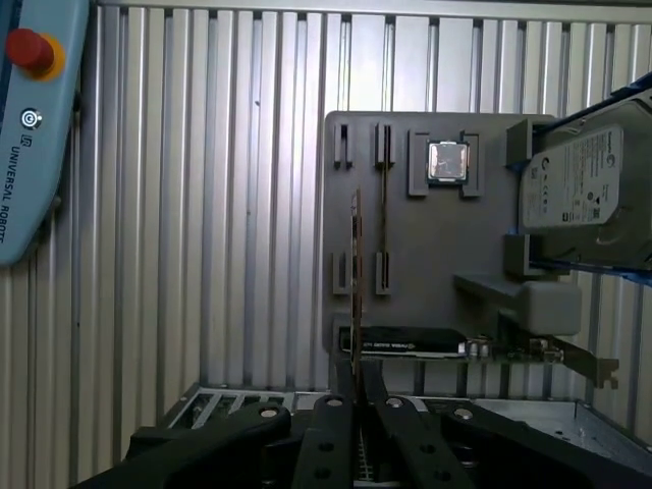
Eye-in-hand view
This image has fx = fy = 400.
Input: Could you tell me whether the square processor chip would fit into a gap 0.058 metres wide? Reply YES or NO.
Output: YES
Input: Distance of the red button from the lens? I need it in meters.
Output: 0.295 metres
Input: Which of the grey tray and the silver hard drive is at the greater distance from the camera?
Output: The grey tray
